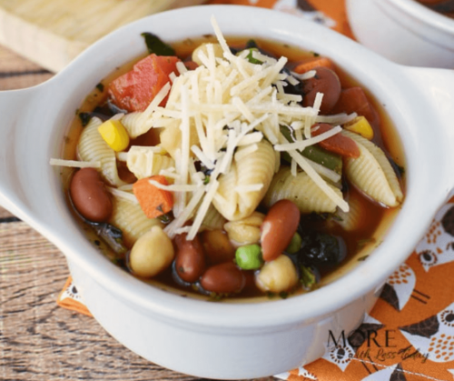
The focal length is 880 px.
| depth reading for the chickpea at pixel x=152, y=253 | 23 cm |
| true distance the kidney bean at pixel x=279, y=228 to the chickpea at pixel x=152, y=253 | 3 cm |
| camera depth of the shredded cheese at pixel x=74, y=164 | 25 cm |
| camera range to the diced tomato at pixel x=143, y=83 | 26 cm |
